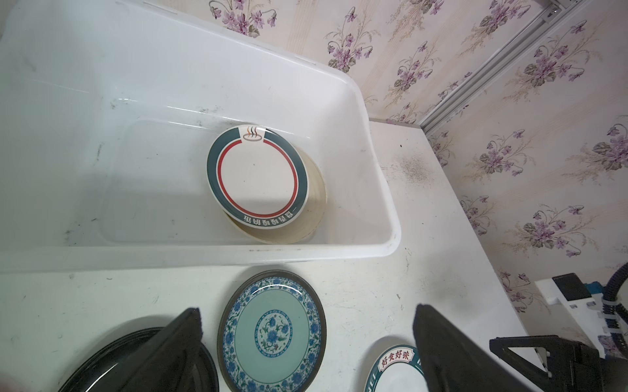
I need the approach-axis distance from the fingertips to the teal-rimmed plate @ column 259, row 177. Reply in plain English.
The remaining forward travel before the fingers are even with the teal-rimmed plate @ column 259, row 177 is 11.6 in.

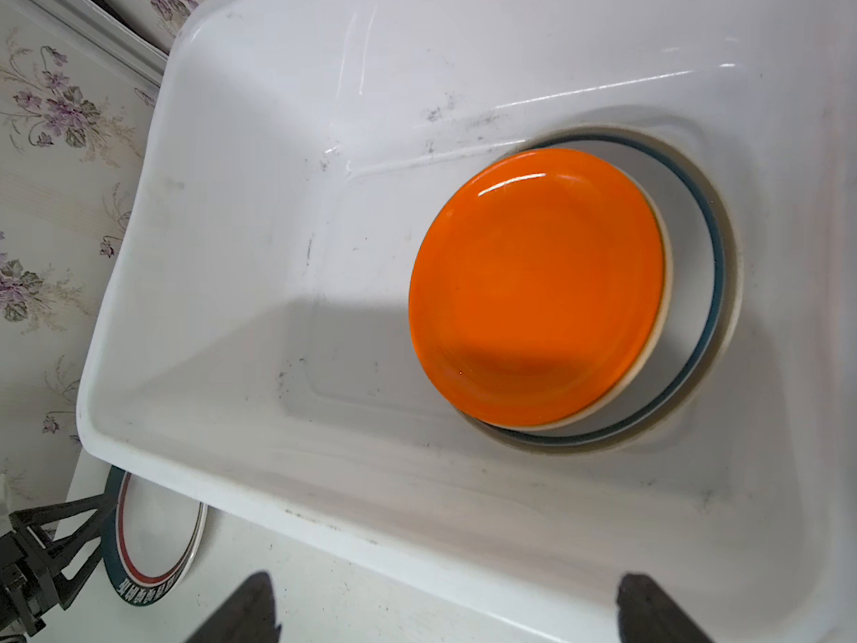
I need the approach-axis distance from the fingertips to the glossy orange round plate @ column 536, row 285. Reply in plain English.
The remaining forward travel before the fingers are even with the glossy orange round plate @ column 536, row 285 is 7.6 in.

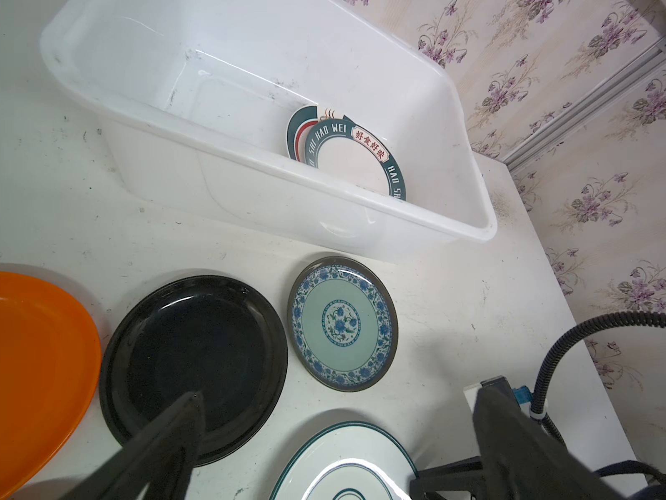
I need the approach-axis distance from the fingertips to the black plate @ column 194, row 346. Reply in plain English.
The remaining forward travel before the fingers are even with the black plate @ column 194, row 346 is 5.1 in.

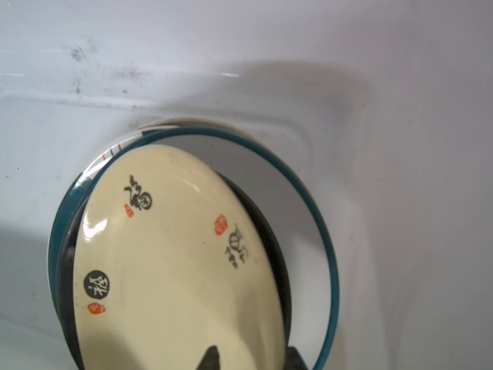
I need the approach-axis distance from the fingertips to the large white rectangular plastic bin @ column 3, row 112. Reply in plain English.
The remaining forward travel before the fingers are even with the large white rectangular plastic bin @ column 3, row 112 is 7.4 in.

